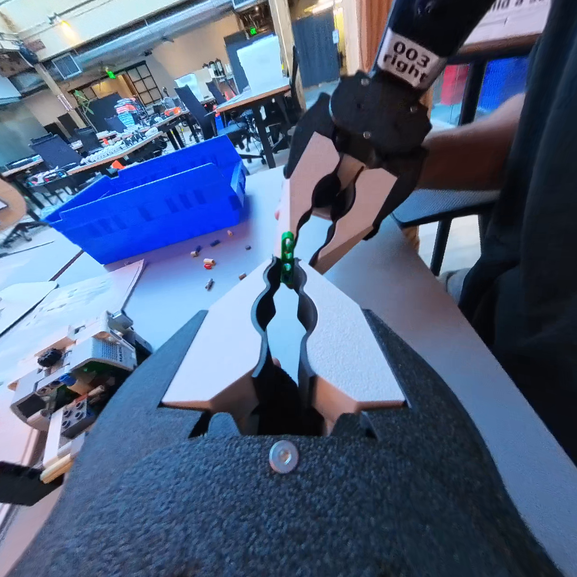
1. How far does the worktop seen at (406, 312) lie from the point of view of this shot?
0.204 meters
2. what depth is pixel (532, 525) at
0.109 meters
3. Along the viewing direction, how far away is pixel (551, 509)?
0.110 meters
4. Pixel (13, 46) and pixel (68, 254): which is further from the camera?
Pixel (13, 46)
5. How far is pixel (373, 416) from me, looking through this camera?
0.061 meters
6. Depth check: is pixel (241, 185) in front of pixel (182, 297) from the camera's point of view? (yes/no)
No
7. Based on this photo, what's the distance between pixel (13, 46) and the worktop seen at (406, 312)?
8.876 meters
